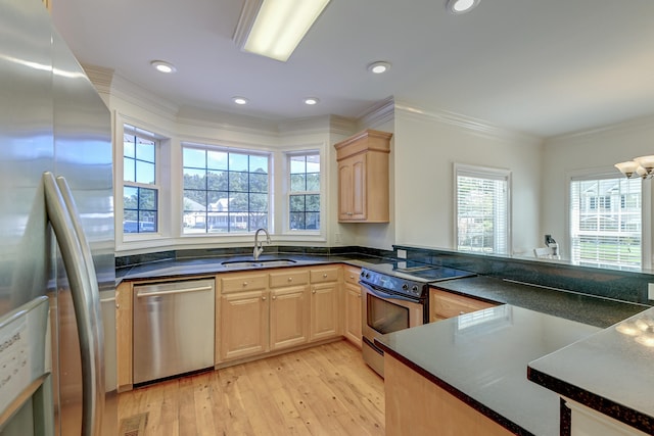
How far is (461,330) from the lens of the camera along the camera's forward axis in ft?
3.91

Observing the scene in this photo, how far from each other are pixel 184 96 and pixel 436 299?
10.3 feet

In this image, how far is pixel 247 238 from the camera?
11.8ft

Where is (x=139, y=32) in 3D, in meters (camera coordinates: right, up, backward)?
(-1.32, 1.31, -1.98)

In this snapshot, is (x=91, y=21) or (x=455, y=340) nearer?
(x=455, y=340)

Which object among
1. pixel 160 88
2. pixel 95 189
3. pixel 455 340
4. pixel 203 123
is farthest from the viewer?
pixel 203 123

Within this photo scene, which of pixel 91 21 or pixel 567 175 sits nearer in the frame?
pixel 91 21

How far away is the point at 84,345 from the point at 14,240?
252 mm

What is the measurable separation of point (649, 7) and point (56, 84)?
9.88ft

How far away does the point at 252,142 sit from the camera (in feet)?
11.9

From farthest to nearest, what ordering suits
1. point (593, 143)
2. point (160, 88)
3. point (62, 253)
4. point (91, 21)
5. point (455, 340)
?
point (593, 143)
point (160, 88)
point (91, 21)
point (455, 340)
point (62, 253)

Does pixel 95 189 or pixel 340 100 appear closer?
pixel 95 189

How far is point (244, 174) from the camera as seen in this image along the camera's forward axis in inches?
145

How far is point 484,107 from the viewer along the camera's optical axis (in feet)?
11.0

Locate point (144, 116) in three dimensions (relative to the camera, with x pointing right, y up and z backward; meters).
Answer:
(-1.83, 1.02, -2.83)

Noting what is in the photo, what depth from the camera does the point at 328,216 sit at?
3629 millimetres

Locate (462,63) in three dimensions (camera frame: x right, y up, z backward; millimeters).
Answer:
(1152, 1312, -2396)

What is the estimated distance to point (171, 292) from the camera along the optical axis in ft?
7.71

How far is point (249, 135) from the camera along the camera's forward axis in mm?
3604

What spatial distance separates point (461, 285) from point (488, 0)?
183 centimetres

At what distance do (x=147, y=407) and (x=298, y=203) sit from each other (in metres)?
2.55

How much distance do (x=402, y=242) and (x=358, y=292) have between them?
0.80 metres

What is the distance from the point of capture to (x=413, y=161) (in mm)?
3312
